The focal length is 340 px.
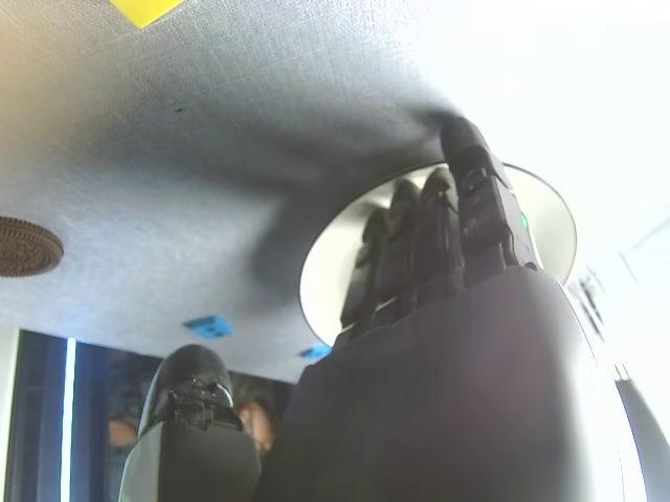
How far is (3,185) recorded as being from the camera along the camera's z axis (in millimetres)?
132

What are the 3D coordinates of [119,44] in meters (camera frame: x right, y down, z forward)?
(-0.072, -0.067, 0.102)

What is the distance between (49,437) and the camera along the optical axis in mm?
412

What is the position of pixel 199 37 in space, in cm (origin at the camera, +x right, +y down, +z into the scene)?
(-4.9, -7.1, 10.5)

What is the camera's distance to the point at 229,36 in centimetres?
10.7

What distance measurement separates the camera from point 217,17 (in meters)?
0.102

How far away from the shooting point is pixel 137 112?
121mm

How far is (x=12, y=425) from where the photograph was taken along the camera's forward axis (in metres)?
0.387

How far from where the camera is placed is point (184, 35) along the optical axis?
104 millimetres

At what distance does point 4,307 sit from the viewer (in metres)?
0.199

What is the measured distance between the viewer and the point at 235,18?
0.103 m
